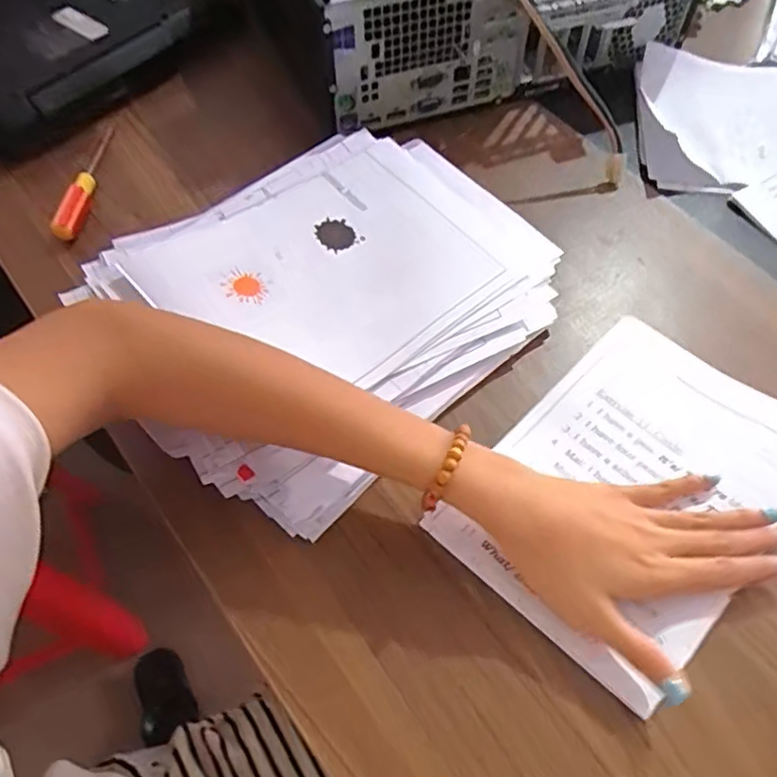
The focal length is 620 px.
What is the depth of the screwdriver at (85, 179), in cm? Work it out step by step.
Edges: (114, 129), (58, 240)
Real size parallel to the image plane ≈ 9.2 cm
Apparent size = sqrt((114 - 58)^2 + (240 - 129)^2) = 124 px
Distance from the camera = focal length * real size / apparent size = 620 * 9.2 / 124 = 46.0 cm
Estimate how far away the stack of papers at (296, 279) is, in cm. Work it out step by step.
Edges: (154, 443), (457, 168)
Real size parallel to the image plane ≈ 26.1 cm
Apparent size = sqrt((457 - 154)^2 + (443 - 168)^2) = 409 px
Distance from the camera = focal length * real size / apparent size = 620 * 26.1 / 409 = 39.6 cm
